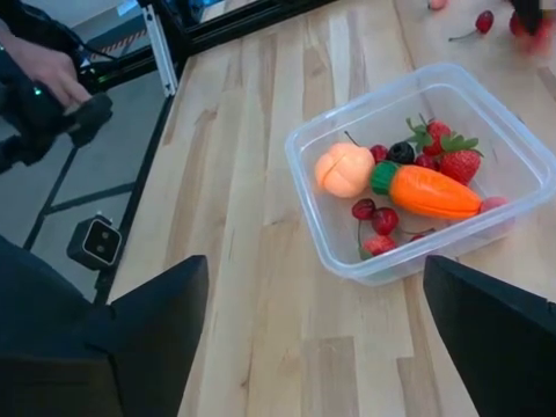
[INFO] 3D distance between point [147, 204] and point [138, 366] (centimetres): 45.1
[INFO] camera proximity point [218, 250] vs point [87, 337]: point [87, 337]
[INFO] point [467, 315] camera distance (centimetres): 8.5
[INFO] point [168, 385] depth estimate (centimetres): 7.9
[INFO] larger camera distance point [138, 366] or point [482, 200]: point [482, 200]
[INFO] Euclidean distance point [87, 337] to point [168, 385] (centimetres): 2.5
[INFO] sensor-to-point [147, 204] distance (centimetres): 49.2
